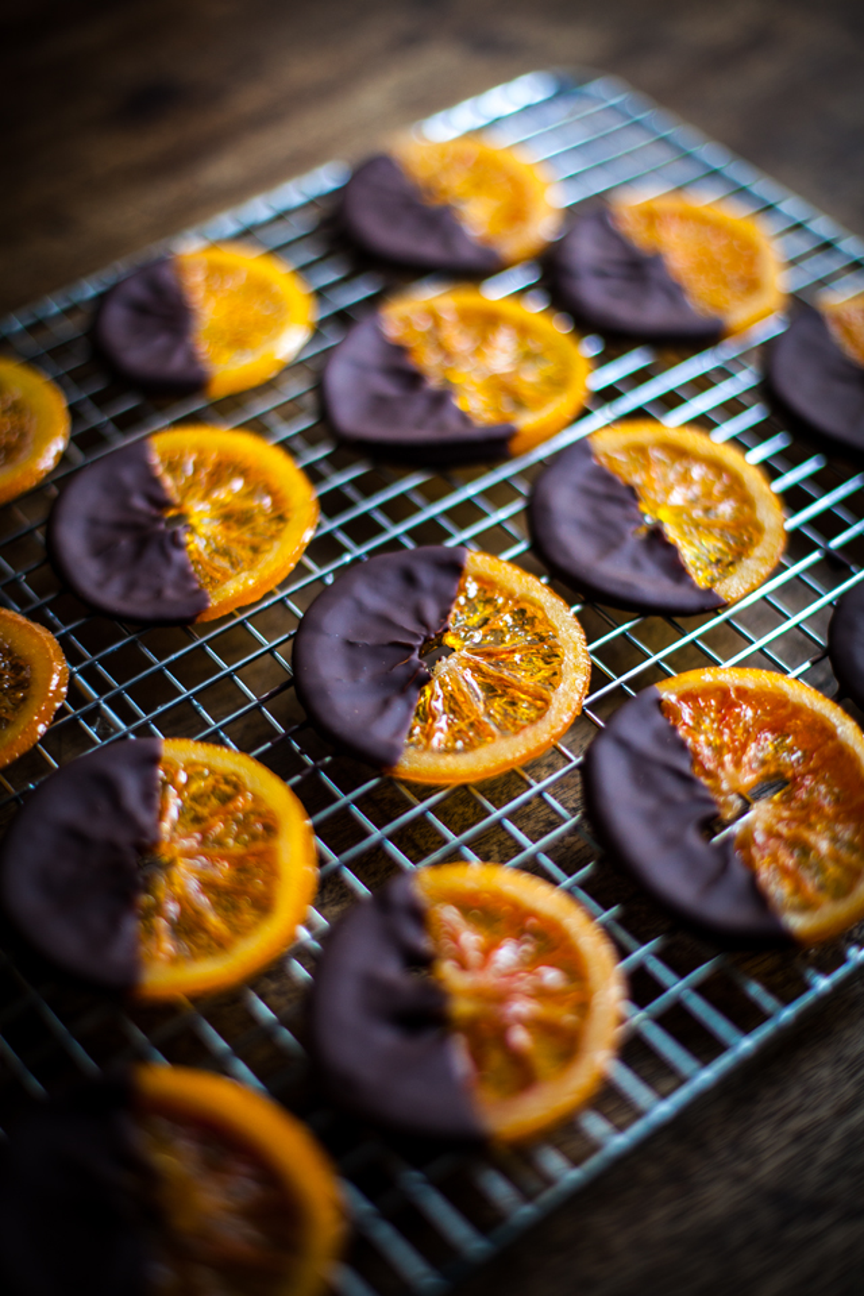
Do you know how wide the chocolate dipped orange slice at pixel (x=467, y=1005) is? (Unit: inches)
Probably around 2.7 in.
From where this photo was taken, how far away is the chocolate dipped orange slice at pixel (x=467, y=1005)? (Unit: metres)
Around 0.347 m.
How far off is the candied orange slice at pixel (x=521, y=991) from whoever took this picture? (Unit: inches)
Looks like 13.8 in.
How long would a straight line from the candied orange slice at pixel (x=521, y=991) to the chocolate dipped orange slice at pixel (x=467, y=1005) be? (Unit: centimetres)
Around 1.3 cm, point to point.
